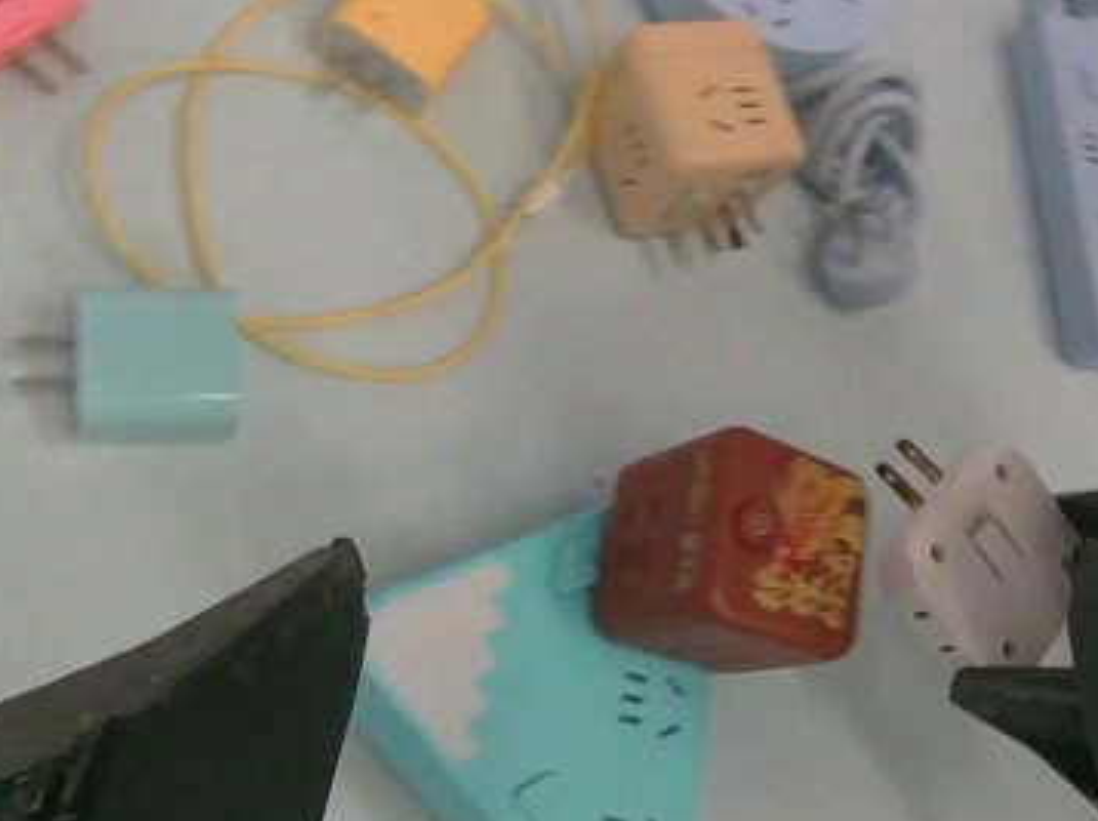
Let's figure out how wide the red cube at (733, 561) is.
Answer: 74 mm.
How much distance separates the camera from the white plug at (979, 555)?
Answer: 351 mm.
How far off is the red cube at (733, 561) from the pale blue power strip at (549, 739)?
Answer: 75 mm.
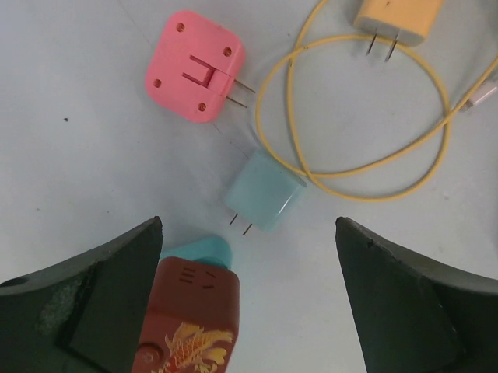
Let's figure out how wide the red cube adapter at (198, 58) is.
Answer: 58 mm.
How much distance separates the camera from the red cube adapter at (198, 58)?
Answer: 204 mm.
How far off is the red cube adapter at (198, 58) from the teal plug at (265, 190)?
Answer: 100 mm.
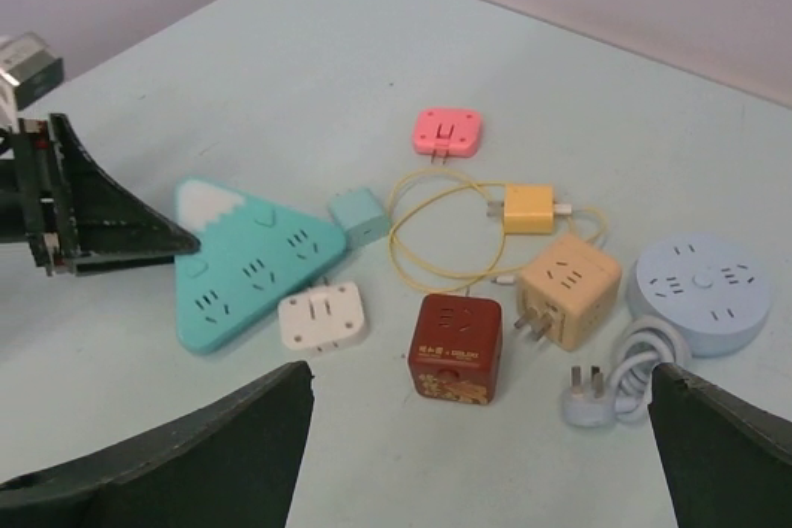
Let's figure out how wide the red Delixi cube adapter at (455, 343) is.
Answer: 59 mm.
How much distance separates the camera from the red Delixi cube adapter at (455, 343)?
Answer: 386 mm.
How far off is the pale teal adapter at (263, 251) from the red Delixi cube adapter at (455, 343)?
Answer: 189 mm.
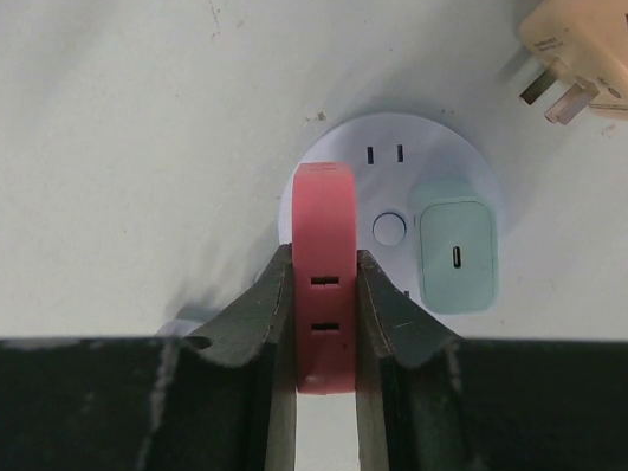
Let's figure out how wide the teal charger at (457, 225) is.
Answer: 27 mm.
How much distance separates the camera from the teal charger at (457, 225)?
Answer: 159 mm.
